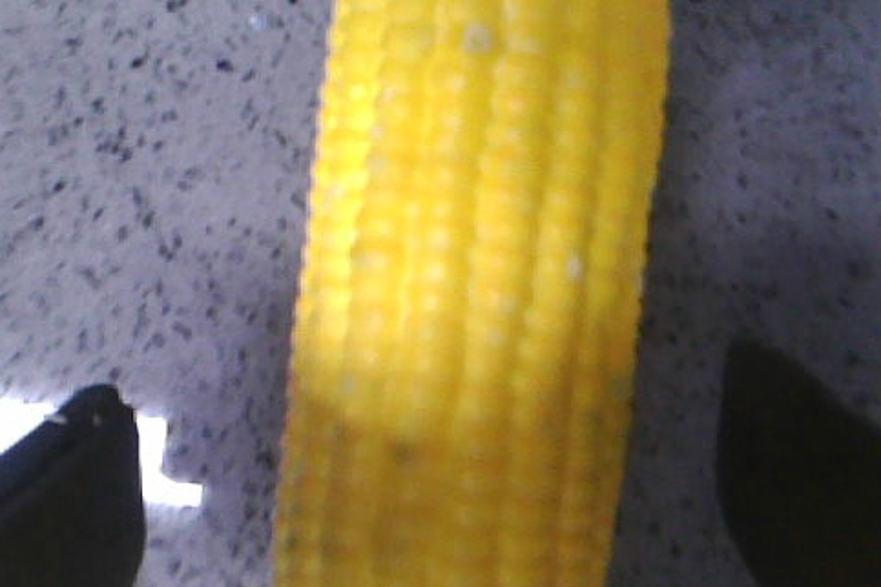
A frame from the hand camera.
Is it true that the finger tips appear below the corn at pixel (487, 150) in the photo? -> yes
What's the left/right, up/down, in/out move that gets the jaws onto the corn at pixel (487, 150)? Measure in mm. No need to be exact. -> right by 6 millimetres, up by 36 millimetres, forward by 12 millimetres
